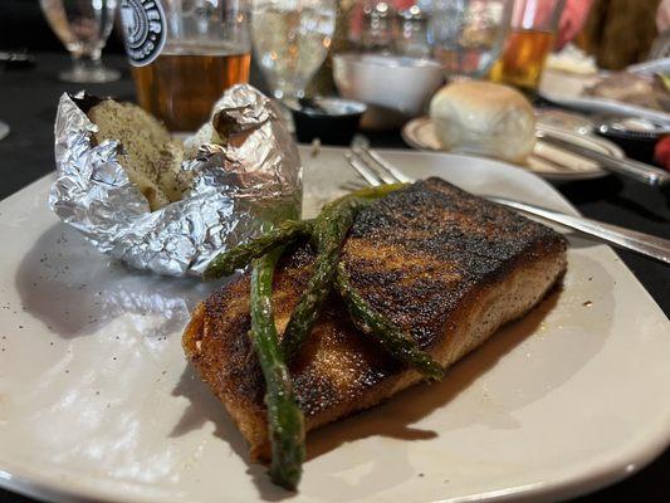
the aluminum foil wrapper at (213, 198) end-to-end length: 12.5 centimetres
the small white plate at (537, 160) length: 15.8 centimetres
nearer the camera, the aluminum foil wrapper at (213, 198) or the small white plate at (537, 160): the aluminum foil wrapper
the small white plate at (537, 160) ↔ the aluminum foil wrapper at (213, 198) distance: 29.4 centimetres
